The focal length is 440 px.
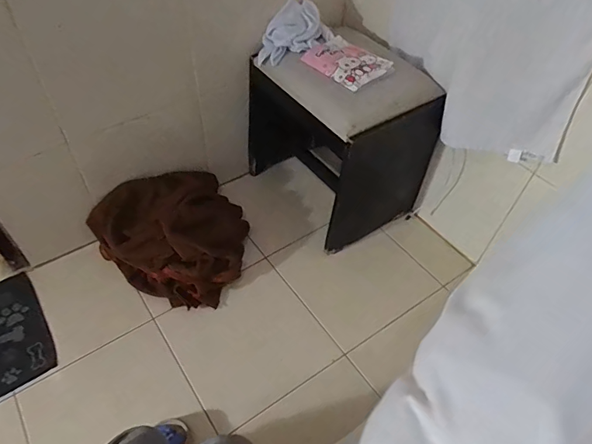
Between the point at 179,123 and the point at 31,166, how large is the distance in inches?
17.80

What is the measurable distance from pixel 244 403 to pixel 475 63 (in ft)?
3.321

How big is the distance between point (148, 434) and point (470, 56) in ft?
3.411

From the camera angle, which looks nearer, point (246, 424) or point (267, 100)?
point (246, 424)

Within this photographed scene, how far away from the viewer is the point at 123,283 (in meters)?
1.337

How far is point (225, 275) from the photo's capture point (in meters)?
1.275

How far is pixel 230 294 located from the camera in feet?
4.342

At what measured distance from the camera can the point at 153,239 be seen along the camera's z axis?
1.248 metres

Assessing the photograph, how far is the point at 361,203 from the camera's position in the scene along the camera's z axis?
4.343ft

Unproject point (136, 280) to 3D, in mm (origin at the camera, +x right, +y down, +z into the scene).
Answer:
(-498, 182, 1345)

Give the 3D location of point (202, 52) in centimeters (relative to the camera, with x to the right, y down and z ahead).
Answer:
(-28.1, -50.8, 130.5)

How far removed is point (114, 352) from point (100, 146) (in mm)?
601

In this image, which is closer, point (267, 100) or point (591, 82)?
point (591, 82)

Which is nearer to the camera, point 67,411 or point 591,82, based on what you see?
point 591,82

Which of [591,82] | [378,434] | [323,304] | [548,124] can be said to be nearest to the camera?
[378,434]

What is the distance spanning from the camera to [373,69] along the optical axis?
1.187m

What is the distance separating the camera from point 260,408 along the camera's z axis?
44.14 inches

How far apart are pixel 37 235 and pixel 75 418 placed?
596 millimetres

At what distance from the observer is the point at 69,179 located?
129.3 centimetres

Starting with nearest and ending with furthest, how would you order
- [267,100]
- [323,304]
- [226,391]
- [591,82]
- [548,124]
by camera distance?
[591,82] < [548,124] < [226,391] < [323,304] < [267,100]

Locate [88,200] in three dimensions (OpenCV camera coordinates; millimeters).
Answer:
(-667, -68, 1375)

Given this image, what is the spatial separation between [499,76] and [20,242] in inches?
54.66

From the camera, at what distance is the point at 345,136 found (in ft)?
3.715
